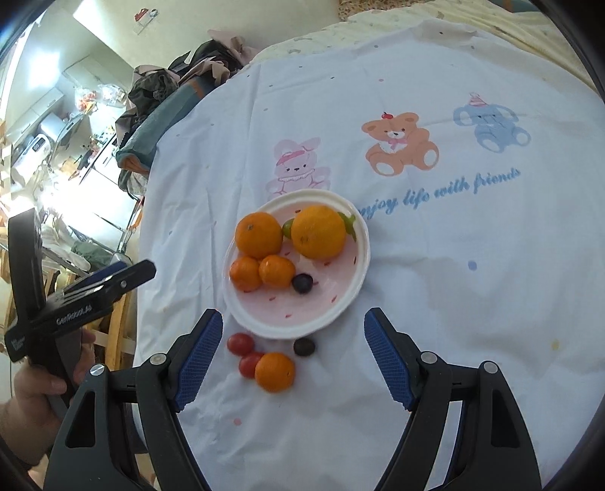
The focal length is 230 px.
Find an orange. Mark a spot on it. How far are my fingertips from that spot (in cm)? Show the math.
Where the fingertips would meet: at (295, 315), depth ≈ 12.9 cm
Orange: at (259, 237), depth ≈ 28.3 cm
Forward = object depth − fingertip depth = 28.3 − 12.9 = 15.4 cm
Right of the fingertips ≈ -4.2 cm
Down from the fingertips ≈ -5.3 cm
Total distance = √(forward² + right² + down²) = √(15.4² + (-4.2)² + (-5.3)²) = 16.8 cm
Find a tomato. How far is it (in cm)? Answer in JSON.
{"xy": [240, 343], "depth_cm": 25.3}
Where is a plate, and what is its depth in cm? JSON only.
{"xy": [274, 314], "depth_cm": 27.3}
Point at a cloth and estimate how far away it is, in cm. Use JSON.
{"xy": [484, 217], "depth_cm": 18.5}
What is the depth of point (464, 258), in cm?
18.4
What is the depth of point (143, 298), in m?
0.390
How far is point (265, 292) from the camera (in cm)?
29.7
